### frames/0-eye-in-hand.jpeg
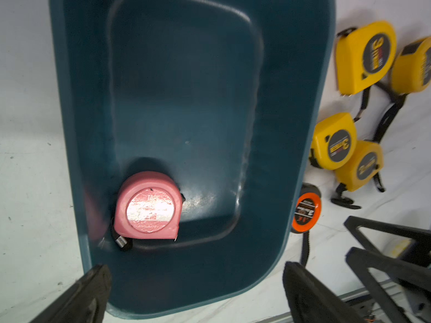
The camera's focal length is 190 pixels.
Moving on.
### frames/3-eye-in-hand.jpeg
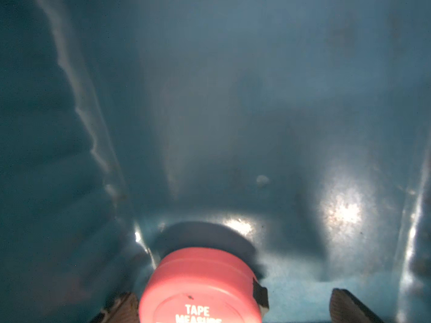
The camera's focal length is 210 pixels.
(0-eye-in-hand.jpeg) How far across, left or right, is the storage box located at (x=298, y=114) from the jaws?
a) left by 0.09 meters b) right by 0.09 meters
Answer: b
